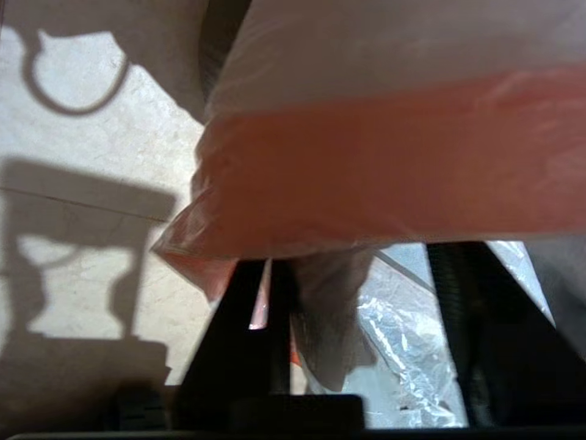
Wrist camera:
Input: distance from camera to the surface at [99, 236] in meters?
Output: 0.420 meters
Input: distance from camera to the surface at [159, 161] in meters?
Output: 0.395 meters
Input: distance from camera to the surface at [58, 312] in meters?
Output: 0.458 meters
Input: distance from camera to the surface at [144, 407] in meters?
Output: 0.514 meters
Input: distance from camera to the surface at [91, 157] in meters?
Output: 0.375 meters
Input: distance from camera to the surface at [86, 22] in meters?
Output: 0.317 meters
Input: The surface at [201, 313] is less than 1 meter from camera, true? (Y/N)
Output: Y
